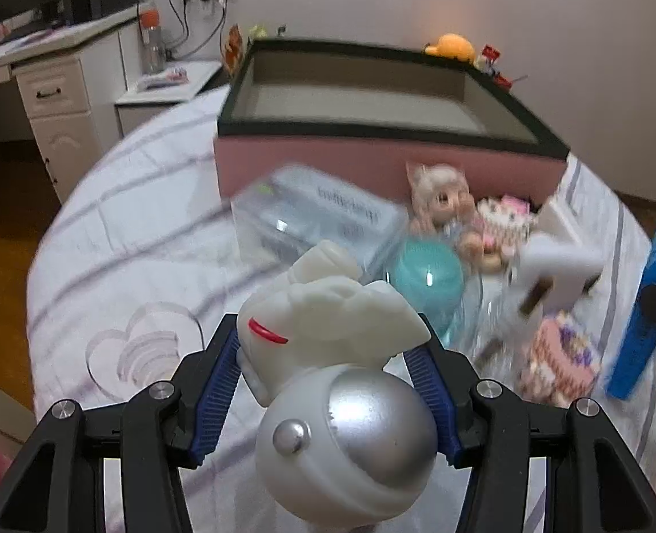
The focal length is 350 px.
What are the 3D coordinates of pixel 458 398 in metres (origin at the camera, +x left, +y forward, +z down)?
(-0.030, 0.075, 0.031)

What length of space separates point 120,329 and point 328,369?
135 millimetres

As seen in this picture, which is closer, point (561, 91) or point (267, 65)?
point (267, 65)

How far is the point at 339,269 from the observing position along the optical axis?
8.6cm

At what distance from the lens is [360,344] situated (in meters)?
0.08

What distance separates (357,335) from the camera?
0.08 m

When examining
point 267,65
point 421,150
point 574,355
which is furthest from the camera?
point 267,65

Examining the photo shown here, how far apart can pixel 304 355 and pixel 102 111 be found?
47.07 inches

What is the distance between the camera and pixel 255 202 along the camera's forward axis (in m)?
0.19

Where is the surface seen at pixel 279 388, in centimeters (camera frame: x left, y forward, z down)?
(1.2, 8.2, 3.0)

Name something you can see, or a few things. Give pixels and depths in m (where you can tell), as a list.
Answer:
- pink brick model [564, 357]: 0.149 m
- striped bedsheet [123, 243]: 0.195 m
- small doll [440, 196]: 0.218 m
- white block-like gadget [558, 260]: 0.167 m
- clear plastic case [312, 213]
- bench [15, 54]

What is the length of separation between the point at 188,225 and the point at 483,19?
1449 mm

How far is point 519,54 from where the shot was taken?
1.14 m

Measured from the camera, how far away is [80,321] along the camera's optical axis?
15.6cm

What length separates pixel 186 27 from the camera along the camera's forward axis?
1066 millimetres

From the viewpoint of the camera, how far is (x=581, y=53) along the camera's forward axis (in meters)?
1.08

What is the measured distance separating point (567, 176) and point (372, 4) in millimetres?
1142

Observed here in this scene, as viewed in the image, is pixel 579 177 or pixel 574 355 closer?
pixel 574 355
